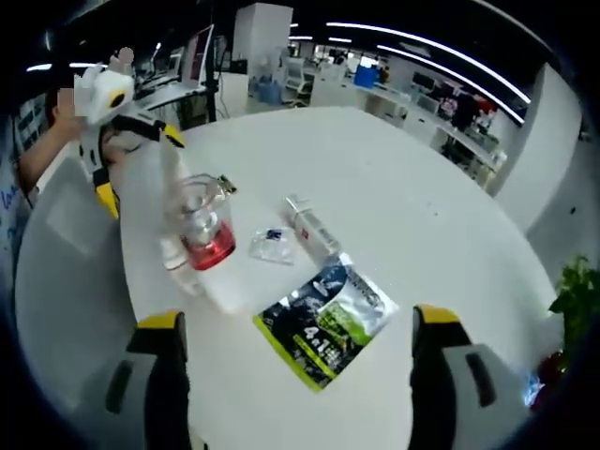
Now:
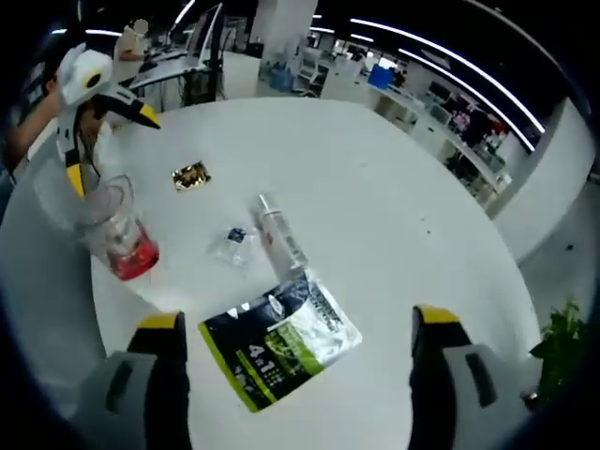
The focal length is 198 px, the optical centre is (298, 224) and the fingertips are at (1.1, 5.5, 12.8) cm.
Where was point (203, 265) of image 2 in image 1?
[248, 265]
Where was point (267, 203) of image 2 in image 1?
[295, 204]
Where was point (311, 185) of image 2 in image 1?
[328, 185]
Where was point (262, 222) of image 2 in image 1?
[295, 221]
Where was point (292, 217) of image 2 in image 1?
[317, 214]
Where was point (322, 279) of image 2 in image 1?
[354, 262]
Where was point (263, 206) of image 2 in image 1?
[292, 207]
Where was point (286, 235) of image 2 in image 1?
[319, 228]
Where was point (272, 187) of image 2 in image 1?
[293, 190]
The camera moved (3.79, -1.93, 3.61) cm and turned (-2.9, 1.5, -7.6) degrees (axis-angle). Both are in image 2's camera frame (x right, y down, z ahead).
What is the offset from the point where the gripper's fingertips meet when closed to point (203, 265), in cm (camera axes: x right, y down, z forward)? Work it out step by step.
Match in image 1: (248, 265)
Lens distortion: too large to triangulate
Depth ≈ 22.2 cm
Right of the camera ≈ -11.7 cm
Down from the camera ≈ 5.2 cm
Offset = (right, down, depth) - fingertips = (-11.7, 5.2, 22.2) - (1.1, 5.5, 12.8) = (-12.8, -0.3, 9.4) cm
Would the fingertips close on that exact spot? no
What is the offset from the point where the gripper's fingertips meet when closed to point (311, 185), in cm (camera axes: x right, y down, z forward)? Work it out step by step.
Match in image 1: (328, 185)
Lens distortion: small
Without the rotation = (328, 185) rotated by (2.9, -1.5, 7.6) degrees = (329, 179)
Shift in x = 329 - 311 = 18 px
Pixels from centre = 329 - 298 = 31 px
Depth = (focal length × move right - pixels from centre × move ahead) / shift = (198 × 3.79 - 31 × 3.61) / 18 = (750.42 - 111.91) / 18 = 638.51 / 18 = 35.5 cm
Right of the camera ≈ 2.5 cm
Down from the camera ≈ -7.1 cm
Offset = (right, down, depth) - fingertips = (2.5, -7.1, 35.5) - (1.1, 5.5, 12.8) = (1.4, -12.6, 22.7) cm
Would the fingertips close on that exact spot? no
